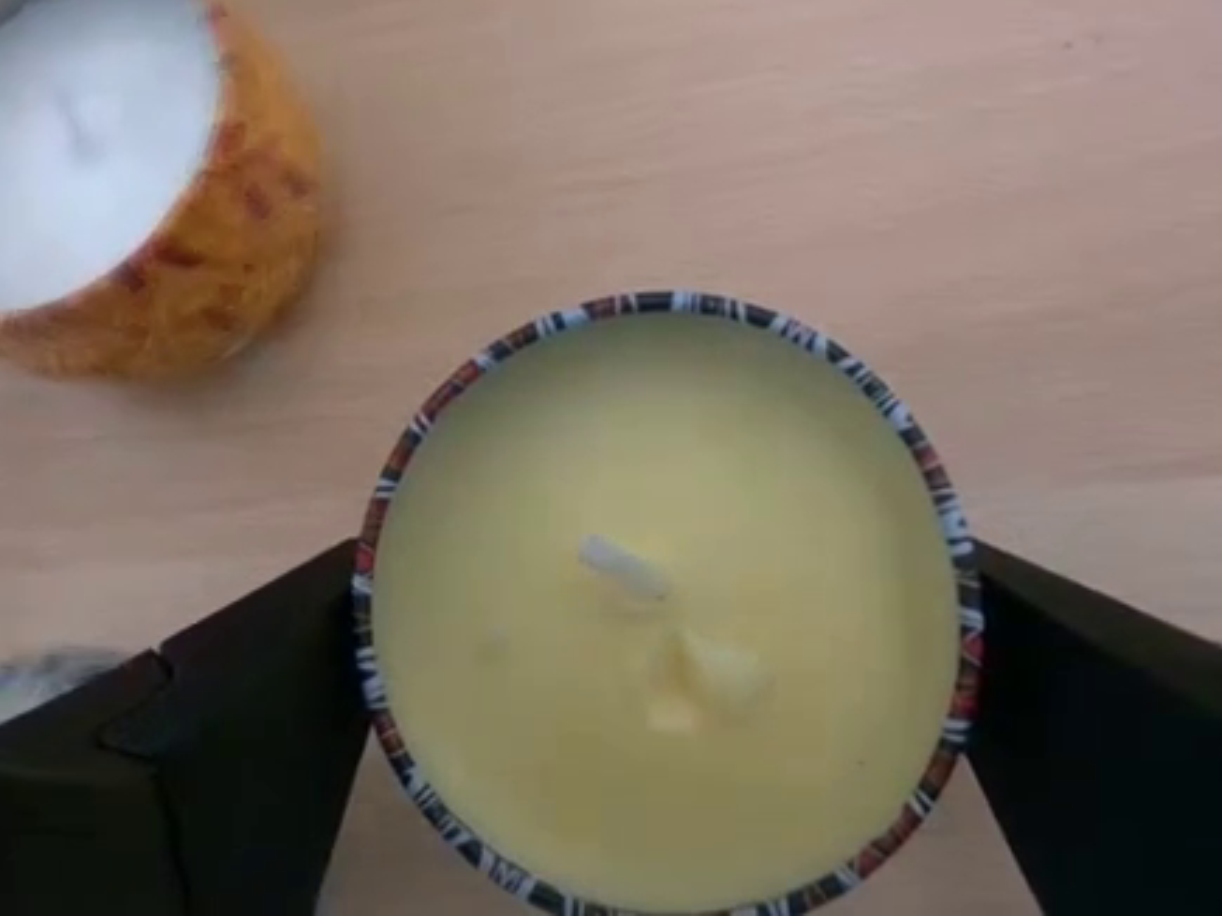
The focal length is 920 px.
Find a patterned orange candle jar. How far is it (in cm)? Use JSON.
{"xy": [91, 144], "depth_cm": 11.8}
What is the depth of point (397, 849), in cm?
11.7
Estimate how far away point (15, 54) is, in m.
0.123
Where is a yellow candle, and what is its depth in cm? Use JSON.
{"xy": [672, 608], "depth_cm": 8.5}
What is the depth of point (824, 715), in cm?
8.1
